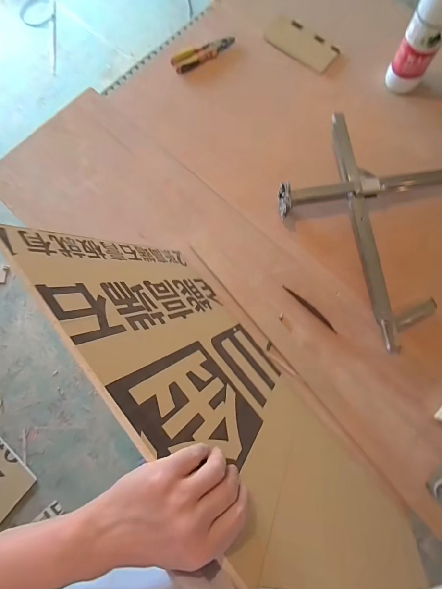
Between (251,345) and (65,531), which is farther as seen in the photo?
(251,345)

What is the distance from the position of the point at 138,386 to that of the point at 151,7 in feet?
7.574

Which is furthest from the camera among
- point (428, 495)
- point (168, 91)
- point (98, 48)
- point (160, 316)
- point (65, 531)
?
point (98, 48)

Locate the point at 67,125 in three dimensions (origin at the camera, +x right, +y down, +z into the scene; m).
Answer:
(-0.415, -0.458, 0.813)

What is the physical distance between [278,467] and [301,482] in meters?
0.043

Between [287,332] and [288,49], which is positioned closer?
[287,332]

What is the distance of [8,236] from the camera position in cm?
34.2

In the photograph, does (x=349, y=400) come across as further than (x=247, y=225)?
No

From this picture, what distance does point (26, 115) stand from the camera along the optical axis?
1.693 m

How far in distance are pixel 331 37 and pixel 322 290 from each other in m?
0.719

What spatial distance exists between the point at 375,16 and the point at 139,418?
1.055 meters

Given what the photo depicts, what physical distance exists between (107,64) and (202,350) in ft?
6.362

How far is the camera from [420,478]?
0.587 metres

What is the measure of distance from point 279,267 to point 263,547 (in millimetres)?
522

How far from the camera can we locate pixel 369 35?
78.5 cm

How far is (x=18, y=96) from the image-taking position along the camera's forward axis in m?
1.717

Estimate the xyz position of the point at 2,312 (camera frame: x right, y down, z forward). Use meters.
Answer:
(-1.030, 0.085, 1.413)

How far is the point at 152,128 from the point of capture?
812mm

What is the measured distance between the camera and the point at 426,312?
2.114 feet

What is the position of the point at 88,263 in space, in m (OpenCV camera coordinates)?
(-0.185, -0.043, 0.419)

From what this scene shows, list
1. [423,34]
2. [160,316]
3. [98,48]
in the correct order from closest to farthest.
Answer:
[160,316], [423,34], [98,48]

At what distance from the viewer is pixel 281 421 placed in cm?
53.6

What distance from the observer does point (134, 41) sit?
1.708m
